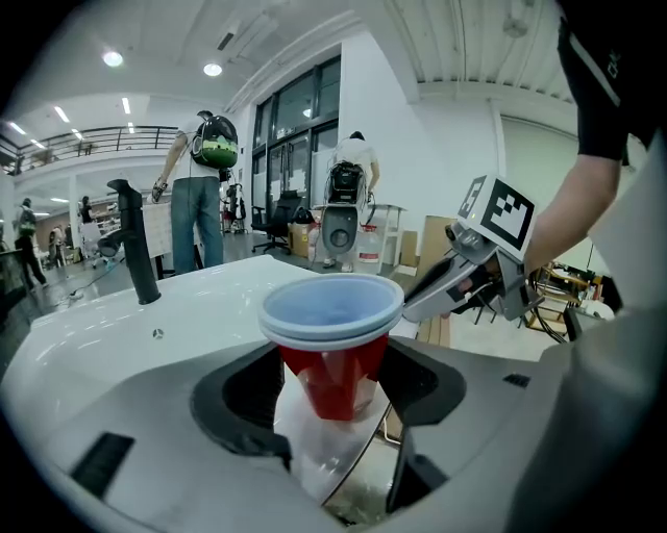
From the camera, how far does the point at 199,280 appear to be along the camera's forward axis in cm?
26.8

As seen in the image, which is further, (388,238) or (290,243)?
(290,243)

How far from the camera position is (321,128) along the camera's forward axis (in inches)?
110.09

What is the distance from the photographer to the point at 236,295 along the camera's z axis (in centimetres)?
26.1

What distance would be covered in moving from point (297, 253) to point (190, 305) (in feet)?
7.174

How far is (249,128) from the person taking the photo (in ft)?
12.111

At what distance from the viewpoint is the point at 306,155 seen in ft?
10.169

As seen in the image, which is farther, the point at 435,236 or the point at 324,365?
the point at 435,236

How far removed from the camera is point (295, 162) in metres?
3.395

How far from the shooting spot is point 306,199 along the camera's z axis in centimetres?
331.0

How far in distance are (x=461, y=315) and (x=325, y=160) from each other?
3.522 metres

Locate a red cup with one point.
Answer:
(336, 355)

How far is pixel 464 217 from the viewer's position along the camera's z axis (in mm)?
140

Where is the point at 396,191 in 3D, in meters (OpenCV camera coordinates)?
(0.932, -1.043, 2.034)

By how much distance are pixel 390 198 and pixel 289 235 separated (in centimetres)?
163.5

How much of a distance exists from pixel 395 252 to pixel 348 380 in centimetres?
219.9

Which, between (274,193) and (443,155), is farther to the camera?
(274,193)

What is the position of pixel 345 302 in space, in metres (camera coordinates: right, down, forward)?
(0.009, 0.025, 0.098)
